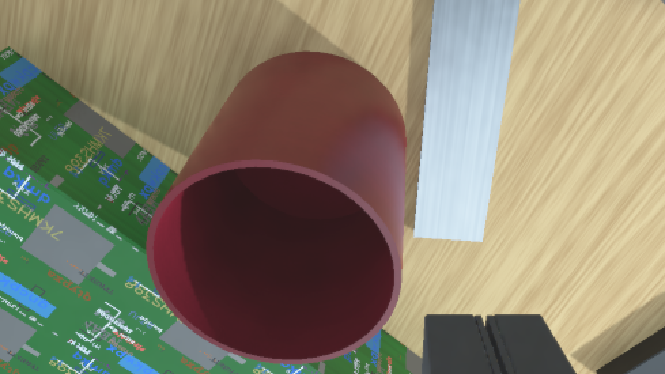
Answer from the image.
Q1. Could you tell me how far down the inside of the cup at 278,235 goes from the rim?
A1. About 6.9 centimetres

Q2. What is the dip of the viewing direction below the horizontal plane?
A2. About 58 degrees

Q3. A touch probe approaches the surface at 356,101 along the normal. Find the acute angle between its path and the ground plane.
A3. About 0 degrees

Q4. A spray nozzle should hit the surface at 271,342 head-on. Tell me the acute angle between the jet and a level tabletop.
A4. About 0 degrees

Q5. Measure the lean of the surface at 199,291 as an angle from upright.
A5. About 0 degrees

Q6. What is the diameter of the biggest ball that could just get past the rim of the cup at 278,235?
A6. About 6.2 centimetres

